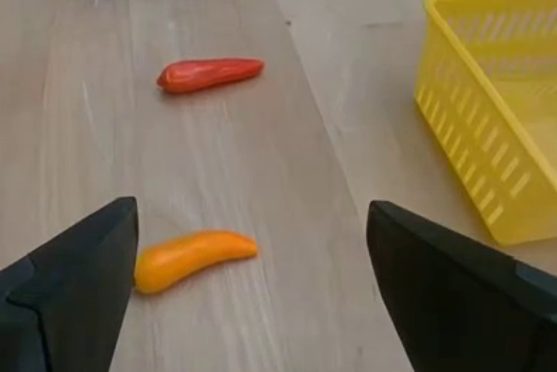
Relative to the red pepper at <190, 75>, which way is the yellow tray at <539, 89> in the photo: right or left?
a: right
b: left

a

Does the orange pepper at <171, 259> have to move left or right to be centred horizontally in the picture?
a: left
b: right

b

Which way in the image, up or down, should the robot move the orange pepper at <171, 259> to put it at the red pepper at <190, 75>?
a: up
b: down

a

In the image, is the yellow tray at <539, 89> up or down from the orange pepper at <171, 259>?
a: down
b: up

b

